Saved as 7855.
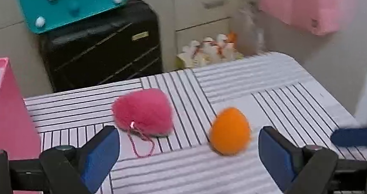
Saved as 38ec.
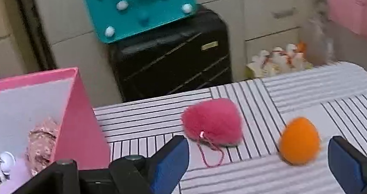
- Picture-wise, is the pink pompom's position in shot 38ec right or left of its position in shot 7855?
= right
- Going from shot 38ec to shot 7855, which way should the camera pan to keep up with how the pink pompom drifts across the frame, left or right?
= left
